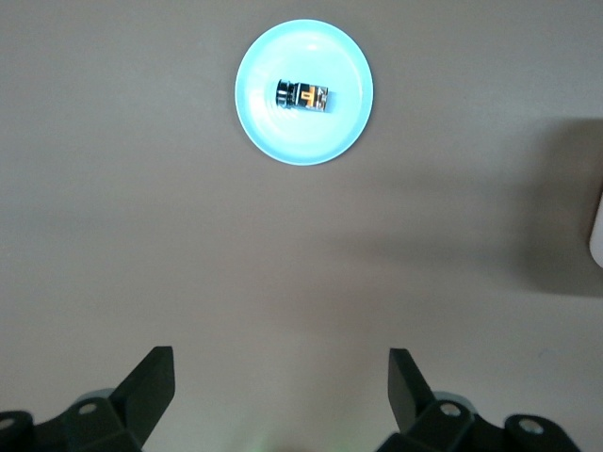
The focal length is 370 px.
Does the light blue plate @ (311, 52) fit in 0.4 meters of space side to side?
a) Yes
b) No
a

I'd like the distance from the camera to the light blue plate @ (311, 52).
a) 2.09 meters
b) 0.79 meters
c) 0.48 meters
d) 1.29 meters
c

